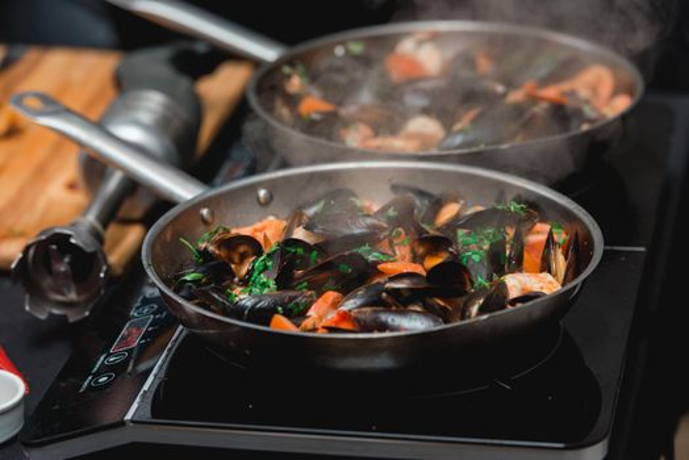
need distance the chopped tomato piece seen at (x=400, y=268) to the frying pan seen at (x=280, y=204)
1) 15.2 cm 2) 24.1 cm
1
Judging from the image, how far is the black mussel shell seen at (x=392, y=320) from the mussel seen at (x=270, y=305)?
1) 7.9 cm 2) 15.2 cm
1
I'd like to know the distance between point (x=410, y=40) and point (x=422, y=385).
1) 27.3 cm 2) 54.9 cm
2
Is the separation between the black mussel shell seen at (x=392, y=320) and the camera under 80 cm?
1) Yes 2) No
2
